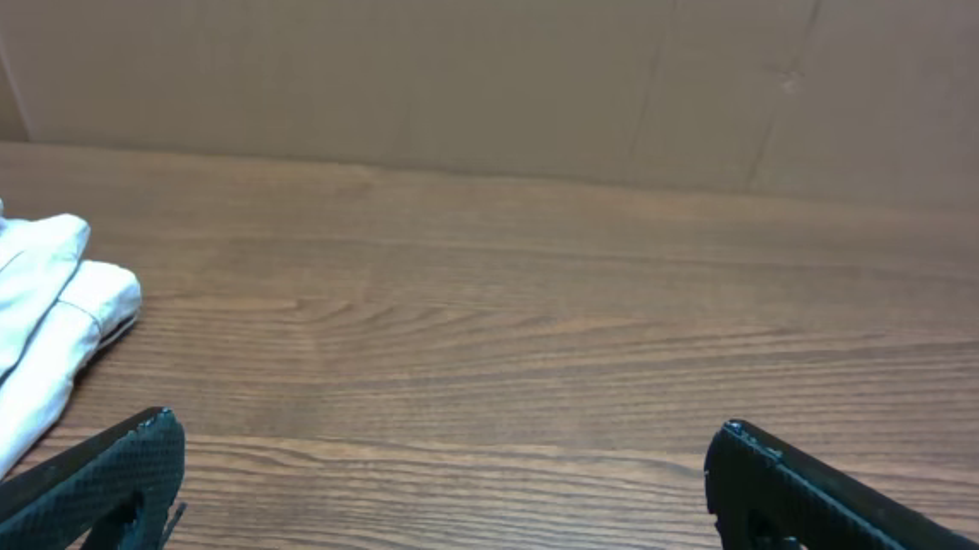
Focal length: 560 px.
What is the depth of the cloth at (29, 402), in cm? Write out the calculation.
Actual size ≈ 3.2 cm
Opposite edges: (3, 379), (52, 422)
Size in pixels = √((52 − 3)² + (422 − 379)²) = 65 px
Depth = focal length × actual size ÷ size in pixels = 560 × 3.2 ÷ 65 = 27.6 cm
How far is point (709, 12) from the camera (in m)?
0.538
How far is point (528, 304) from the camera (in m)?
0.416
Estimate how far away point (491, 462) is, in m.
0.291
